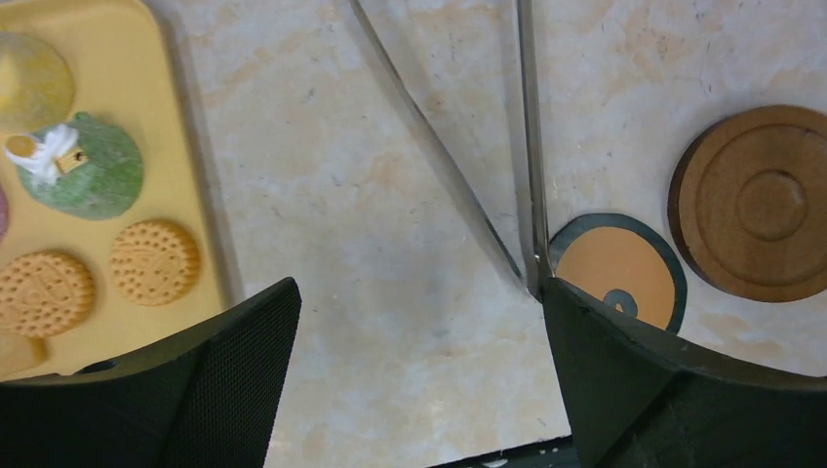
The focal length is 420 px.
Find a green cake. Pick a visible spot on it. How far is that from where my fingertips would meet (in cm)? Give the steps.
Where the fingertips would meet: pixel (420, 288), depth ≈ 14.9 cm
Green cake: pixel (81, 165), depth ≈ 21.2 cm
Ahead = object depth − fingertip depth = 21.2 − 14.9 = 6.3 cm
Right of the fingertips ≈ -17.3 cm
Down from the fingertips ≈ -5.4 cm
Straight-line distance = √(ahead² + right² + down²) = √(6.3² + (-17.3)² + (-5.4)²) = 19.2 cm
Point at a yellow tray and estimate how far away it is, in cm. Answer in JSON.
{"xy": [104, 36], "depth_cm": 23.7}
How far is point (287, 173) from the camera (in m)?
0.24
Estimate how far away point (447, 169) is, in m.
0.24
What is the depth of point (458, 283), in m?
0.25
